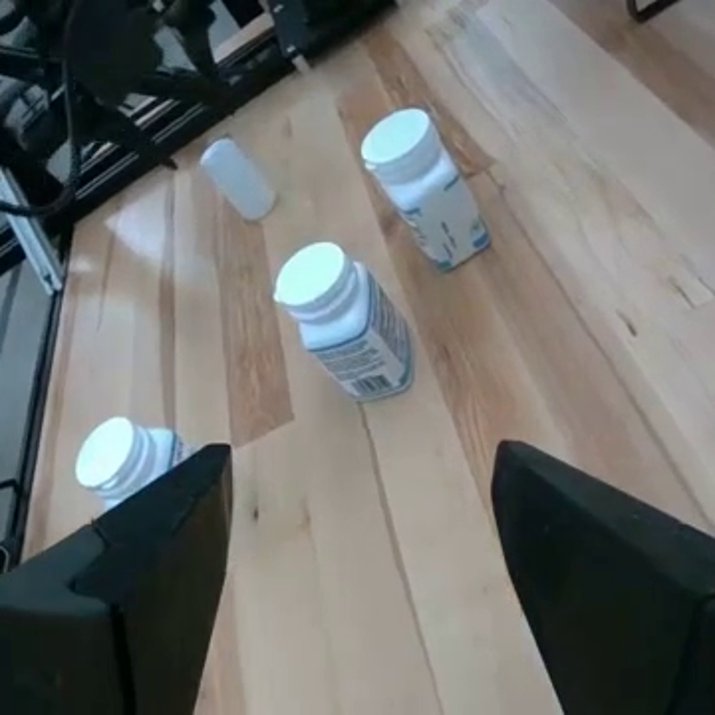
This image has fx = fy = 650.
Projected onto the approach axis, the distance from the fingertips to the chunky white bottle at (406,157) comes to 25.3cm.
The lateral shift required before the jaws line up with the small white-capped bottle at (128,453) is 9.9cm to the left.
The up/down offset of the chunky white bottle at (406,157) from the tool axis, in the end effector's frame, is 3.9cm up.
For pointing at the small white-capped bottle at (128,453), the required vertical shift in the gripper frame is down.
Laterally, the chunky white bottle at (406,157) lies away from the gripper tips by 4.2cm to the right.
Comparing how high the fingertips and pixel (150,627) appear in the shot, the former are higher.
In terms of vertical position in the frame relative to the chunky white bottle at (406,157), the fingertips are further down.
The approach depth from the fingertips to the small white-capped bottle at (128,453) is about 19.1cm.
